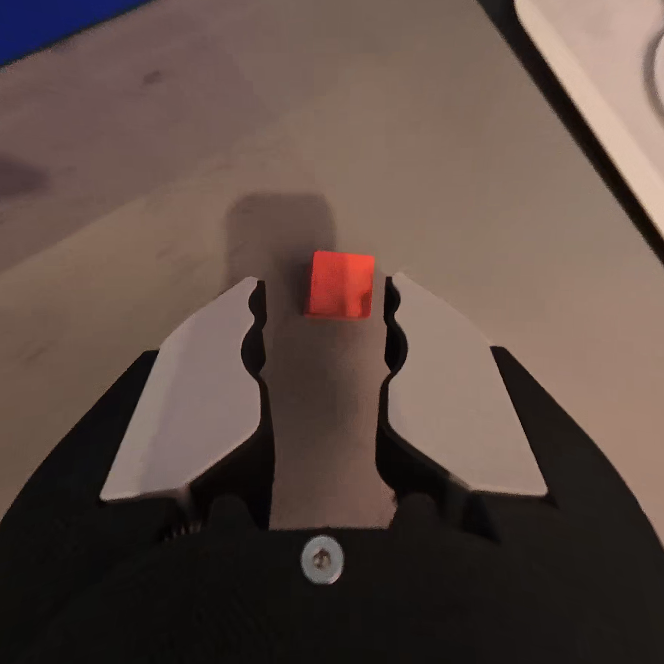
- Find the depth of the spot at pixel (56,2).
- 5.4 inches
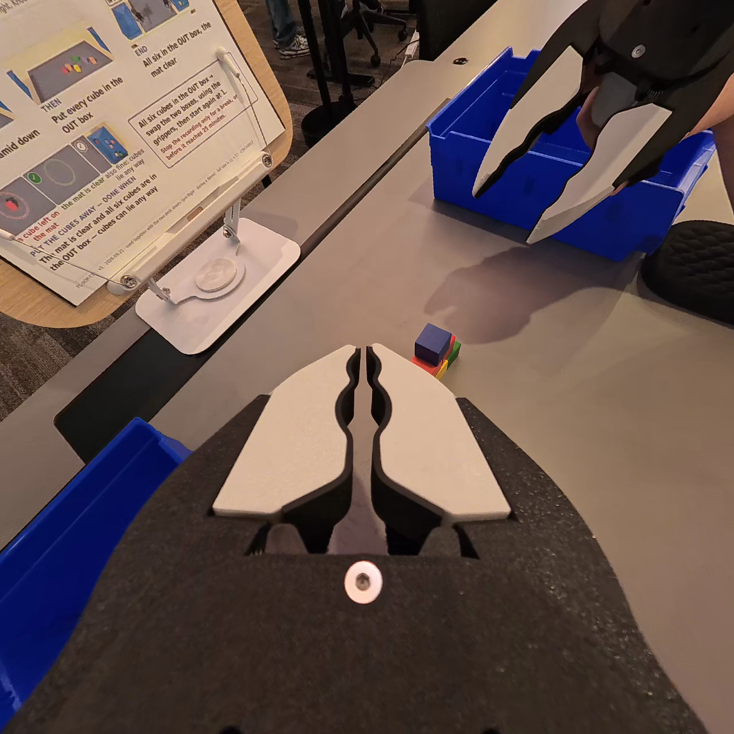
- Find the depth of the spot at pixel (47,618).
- 10.5 inches
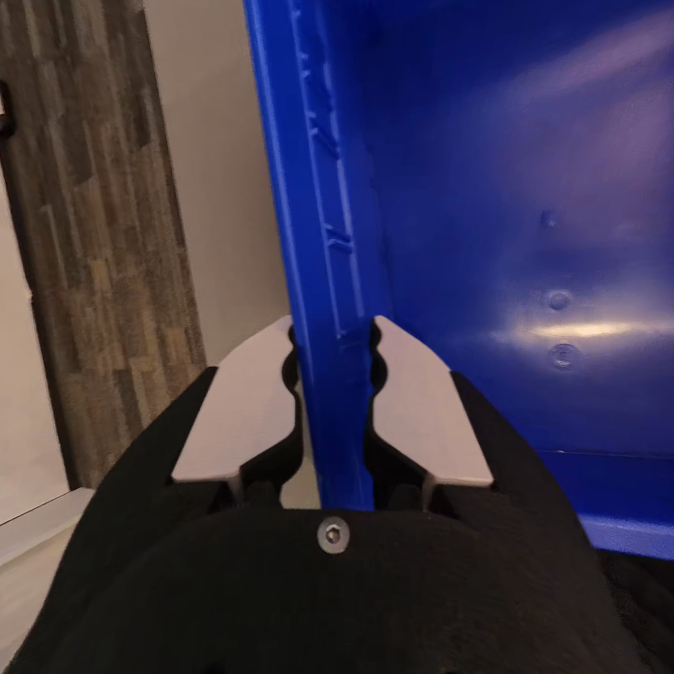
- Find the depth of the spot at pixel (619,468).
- 5.6 inches
